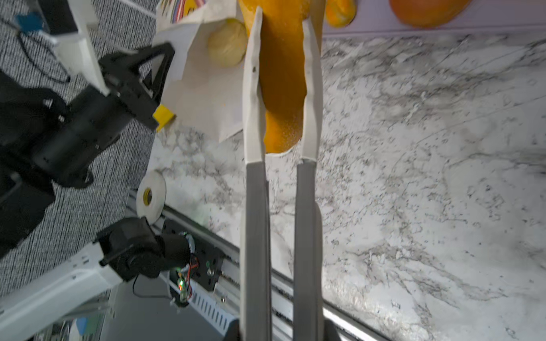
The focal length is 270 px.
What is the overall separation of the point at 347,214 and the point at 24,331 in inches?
18.32

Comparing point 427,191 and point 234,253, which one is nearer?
point 427,191

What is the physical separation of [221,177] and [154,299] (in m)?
0.30

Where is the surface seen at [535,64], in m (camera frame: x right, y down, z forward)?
(0.249, -0.093, 0.245)

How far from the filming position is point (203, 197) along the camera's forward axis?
1.759 feet

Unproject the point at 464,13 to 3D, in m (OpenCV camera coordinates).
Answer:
(0.212, -0.161, 0.291)

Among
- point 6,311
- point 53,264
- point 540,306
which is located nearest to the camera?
point 540,306

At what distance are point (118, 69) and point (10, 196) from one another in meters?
0.16

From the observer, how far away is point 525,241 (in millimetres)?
226

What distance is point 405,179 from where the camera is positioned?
30.1cm

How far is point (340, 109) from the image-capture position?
0.37 m

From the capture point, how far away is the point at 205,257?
487 millimetres

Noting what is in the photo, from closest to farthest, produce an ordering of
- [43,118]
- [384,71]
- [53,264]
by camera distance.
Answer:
[43,118] < [384,71] < [53,264]

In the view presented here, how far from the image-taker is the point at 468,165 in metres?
0.27

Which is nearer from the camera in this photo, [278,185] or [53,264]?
[278,185]

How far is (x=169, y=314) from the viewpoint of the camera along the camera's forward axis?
53.9cm

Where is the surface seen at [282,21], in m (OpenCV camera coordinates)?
(0.005, -0.065, 0.129)

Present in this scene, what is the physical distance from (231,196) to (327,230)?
20.0 cm

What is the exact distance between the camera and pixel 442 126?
287 millimetres

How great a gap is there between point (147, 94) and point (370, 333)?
1.229ft

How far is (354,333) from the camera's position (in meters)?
0.30

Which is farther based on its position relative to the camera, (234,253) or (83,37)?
(234,253)

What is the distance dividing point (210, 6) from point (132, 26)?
1.608 ft
